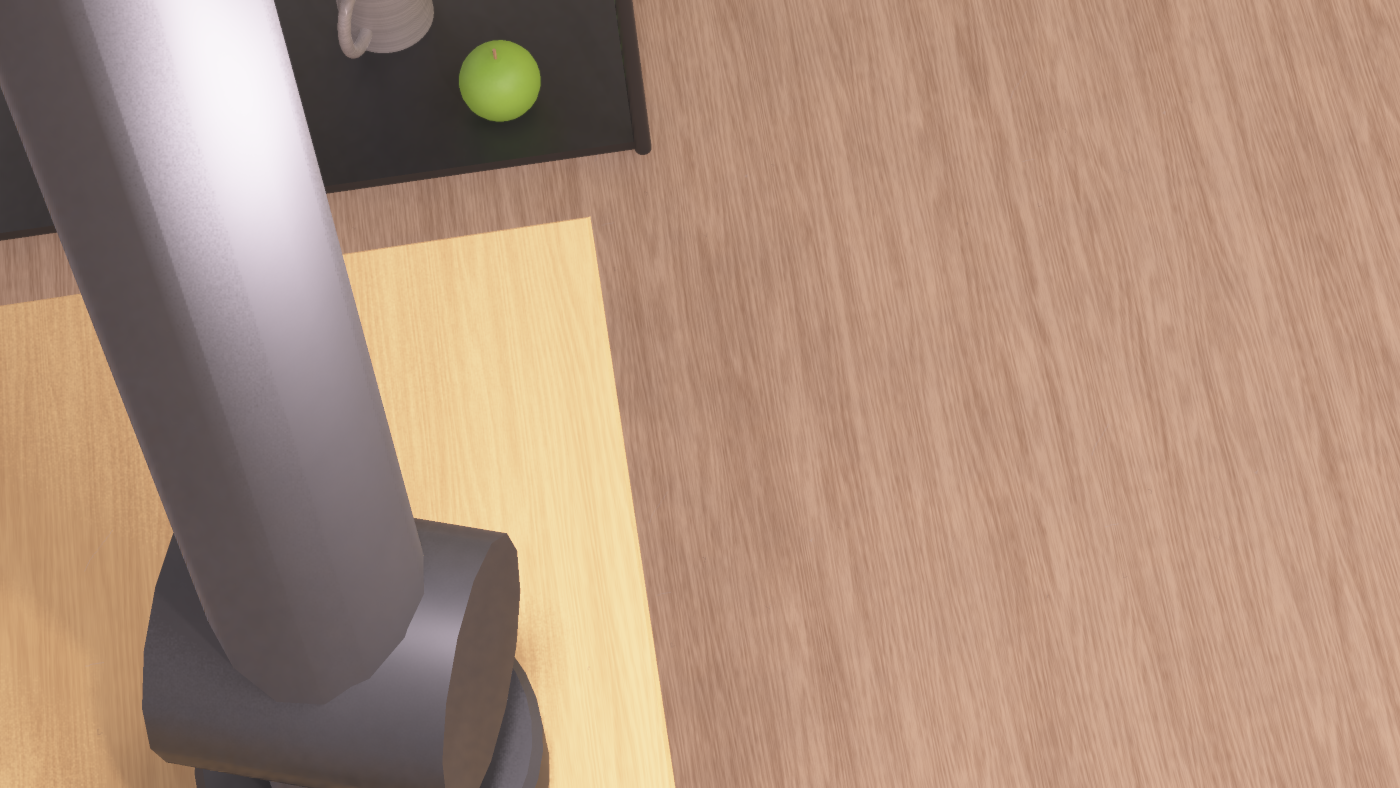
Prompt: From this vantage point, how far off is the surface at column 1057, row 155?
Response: approx. 2.7 metres

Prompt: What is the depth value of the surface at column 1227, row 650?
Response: approx. 2.5 metres

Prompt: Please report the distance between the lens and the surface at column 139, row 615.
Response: approx. 1.5 metres

